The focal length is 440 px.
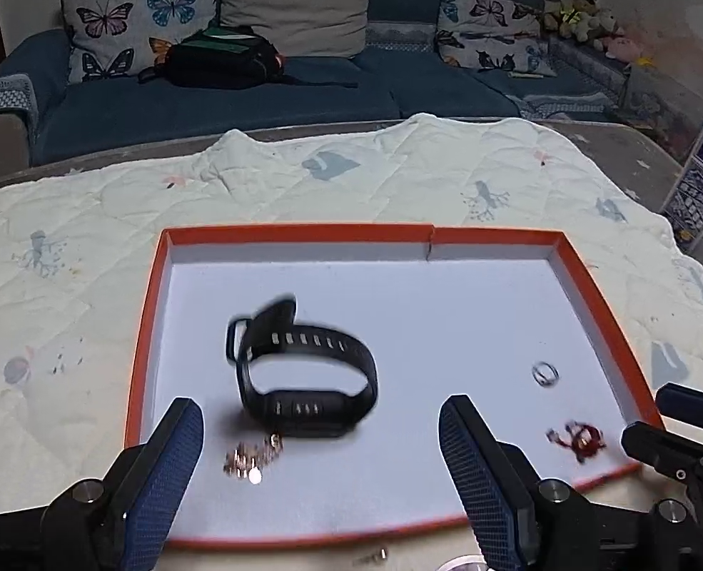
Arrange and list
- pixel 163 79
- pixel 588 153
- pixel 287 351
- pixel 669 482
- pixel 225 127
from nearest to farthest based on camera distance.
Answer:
pixel 287 351 < pixel 669 482 < pixel 588 153 < pixel 225 127 < pixel 163 79

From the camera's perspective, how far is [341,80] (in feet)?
4.582

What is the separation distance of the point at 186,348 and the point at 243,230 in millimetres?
85

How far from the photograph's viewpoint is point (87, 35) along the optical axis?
3.936 ft

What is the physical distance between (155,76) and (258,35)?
41.2 cm

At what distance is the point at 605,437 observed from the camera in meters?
0.236

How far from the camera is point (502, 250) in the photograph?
326 mm

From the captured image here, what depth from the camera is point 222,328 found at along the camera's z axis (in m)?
0.255

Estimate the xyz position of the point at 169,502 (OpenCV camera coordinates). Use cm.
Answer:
(-4.2, 5.1, 8.7)

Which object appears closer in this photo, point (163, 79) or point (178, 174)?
point (178, 174)

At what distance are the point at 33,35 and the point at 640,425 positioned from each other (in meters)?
2.023

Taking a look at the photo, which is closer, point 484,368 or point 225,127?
point 484,368

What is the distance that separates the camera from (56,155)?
0.960 m

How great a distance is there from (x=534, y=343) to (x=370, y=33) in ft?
6.009

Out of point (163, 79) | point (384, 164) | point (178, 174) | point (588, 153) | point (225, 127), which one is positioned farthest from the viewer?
point (163, 79)

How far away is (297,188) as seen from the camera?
0.361m

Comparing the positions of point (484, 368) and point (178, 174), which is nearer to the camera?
point (484, 368)

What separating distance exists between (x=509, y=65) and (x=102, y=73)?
1696 mm

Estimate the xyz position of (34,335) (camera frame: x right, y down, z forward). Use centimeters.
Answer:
(-20.5, 3.3, 22.9)

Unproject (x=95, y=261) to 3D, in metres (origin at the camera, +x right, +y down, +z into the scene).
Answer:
(-0.185, -0.018, 0.279)

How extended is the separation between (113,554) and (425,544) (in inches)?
6.71

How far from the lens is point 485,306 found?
11.68 inches

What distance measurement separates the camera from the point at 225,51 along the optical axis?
1.215m
